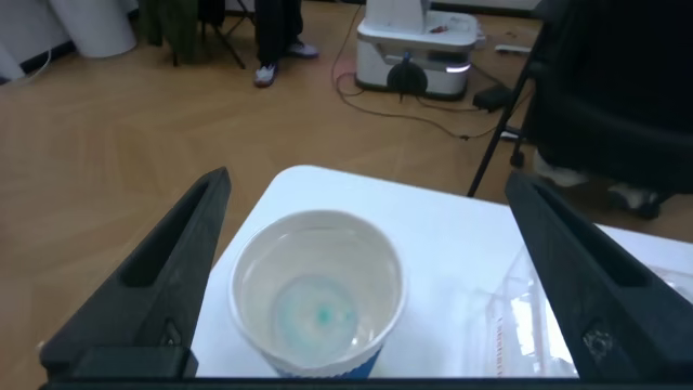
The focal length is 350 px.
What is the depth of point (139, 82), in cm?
196.2
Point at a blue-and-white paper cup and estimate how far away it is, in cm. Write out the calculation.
Position in the image: (315, 300)
Endpoints: (232, 293), (403, 293)
Apparent size = 403 - 232 = 171 px
True size ≈ 7.1 cm
Distance = focal length · true size / apparent size = 350 · 7.1 / 171 = 14.5 cm
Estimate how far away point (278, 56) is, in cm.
192.2
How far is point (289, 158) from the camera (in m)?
1.47
